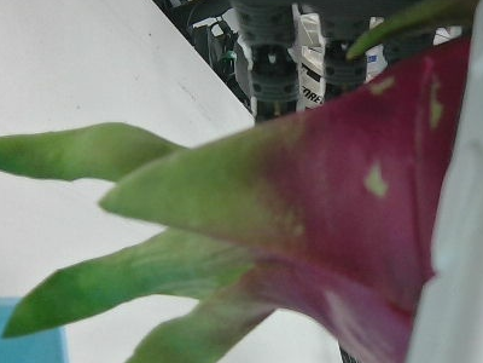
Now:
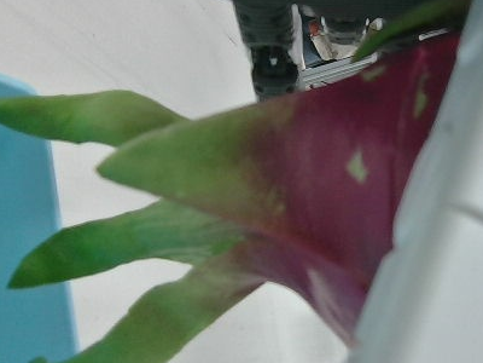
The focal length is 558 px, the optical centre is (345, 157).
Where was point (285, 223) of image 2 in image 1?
moved
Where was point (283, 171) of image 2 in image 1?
moved
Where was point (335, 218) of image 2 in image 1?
moved
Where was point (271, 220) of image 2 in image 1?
moved
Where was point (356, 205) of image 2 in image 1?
moved
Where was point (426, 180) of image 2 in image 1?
moved
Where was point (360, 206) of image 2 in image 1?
moved
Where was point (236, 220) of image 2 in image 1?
moved
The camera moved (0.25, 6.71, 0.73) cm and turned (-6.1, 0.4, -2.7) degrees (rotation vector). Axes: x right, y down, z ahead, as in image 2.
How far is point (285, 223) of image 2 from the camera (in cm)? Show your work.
In image 1: it moved, so can't triangulate
Estimated depth ~ 10.6 cm
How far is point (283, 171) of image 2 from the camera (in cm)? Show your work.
In image 1: it moved, so can't triangulate
Estimated depth ~ 10.8 cm
